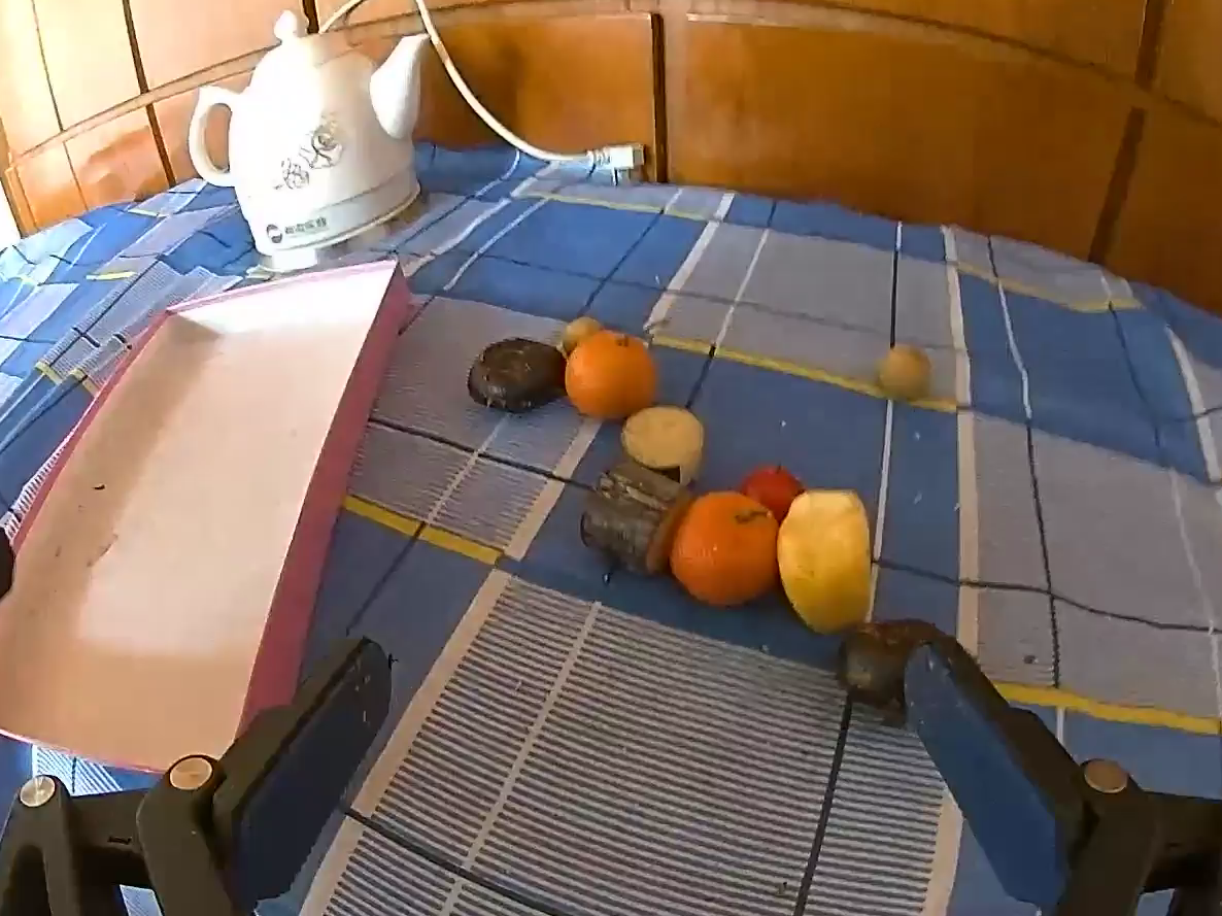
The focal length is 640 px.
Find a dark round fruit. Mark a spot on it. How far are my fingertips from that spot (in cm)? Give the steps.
Where the fingertips would meet: pixel (652, 627), depth: about 12.9 cm
Dark round fruit: pixel (515, 374), depth: about 28.1 cm
Forward = object depth - fingertip depth = 28.1 - 12.9 = 15.2 cm
Right of the fingertips: about -6.0 cm
Down from the fingertips: about -7.2 cm
Straight-line distance = sqrt(forward^2 + right^2 + down^2) = sqrt(15.2^2 + (-6.0)^2 + (-7.2)^2) = 17.9 cm
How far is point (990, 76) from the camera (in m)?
0.367
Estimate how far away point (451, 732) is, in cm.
18.4
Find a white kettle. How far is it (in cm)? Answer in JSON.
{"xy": [319, 166], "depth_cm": 37.7}
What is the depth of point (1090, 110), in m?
0.349
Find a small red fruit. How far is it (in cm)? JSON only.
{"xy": [772, 490], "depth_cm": 23.5}
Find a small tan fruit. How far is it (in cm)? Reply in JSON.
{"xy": [904, 369], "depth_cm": 29.5}
